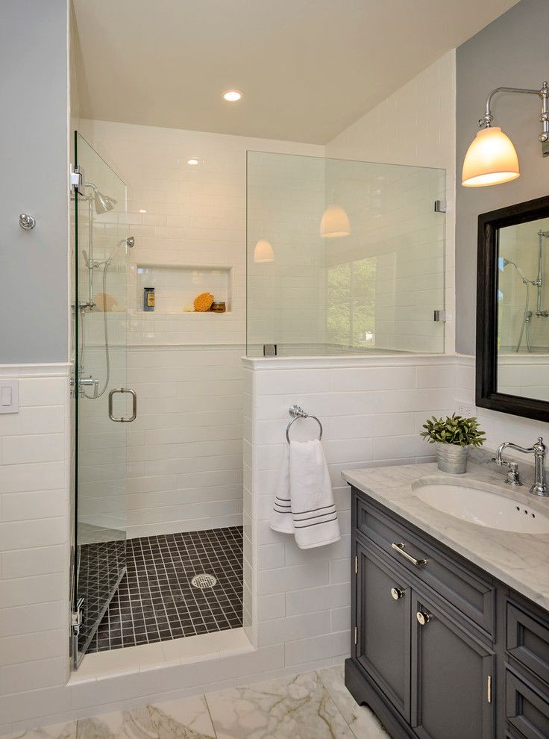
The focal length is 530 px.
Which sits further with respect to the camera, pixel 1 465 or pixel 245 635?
pixel 245 635

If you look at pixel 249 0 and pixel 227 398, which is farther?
pixel 227 398

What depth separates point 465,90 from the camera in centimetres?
236

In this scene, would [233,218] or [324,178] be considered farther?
[233,218]

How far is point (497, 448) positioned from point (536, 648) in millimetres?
1082

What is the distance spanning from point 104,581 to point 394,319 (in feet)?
6.14

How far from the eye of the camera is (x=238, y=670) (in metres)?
2.19

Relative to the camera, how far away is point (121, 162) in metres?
3.41

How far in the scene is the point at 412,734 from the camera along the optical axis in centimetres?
172

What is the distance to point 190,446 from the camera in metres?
3.62

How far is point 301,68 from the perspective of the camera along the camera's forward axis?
262 cm

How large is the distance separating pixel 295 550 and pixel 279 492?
31cm

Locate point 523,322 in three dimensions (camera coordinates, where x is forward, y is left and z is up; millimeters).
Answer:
(2016, -951, 178)

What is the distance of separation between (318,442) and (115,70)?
2107 millimetres

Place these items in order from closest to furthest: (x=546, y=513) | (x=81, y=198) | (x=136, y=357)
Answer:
1. (x=546, y=513)
2. (x=81, y=198)
3. (x=136, y=357)

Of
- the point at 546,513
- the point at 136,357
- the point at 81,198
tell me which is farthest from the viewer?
the point at 136,357

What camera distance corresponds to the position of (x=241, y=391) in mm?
3732

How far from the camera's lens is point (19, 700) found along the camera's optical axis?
196 cm

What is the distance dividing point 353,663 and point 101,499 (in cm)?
133

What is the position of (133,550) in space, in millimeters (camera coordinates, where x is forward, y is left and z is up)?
(3334, 894, -1144)

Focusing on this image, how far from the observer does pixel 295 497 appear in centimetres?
203

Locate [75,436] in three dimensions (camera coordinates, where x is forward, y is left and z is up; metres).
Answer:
(2.04, 0.77, -0.26)

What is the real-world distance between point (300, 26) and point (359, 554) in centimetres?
224
